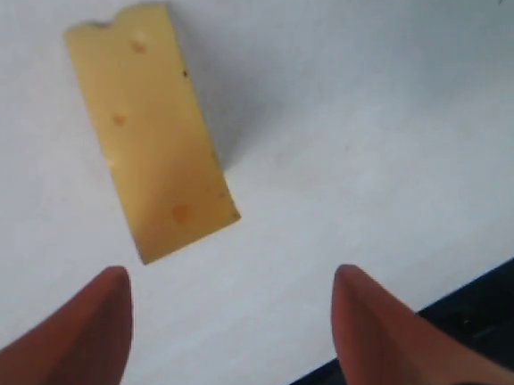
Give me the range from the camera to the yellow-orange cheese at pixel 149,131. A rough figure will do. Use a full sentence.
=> The distance between the lens and the yellow-orange cheese at pixel 149,131 is 5 inches.
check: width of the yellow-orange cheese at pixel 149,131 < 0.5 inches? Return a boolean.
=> False
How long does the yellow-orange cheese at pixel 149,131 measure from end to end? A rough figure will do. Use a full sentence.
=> The length of the yellow-orange cheese at pixel 149,131 is about 3 inches.
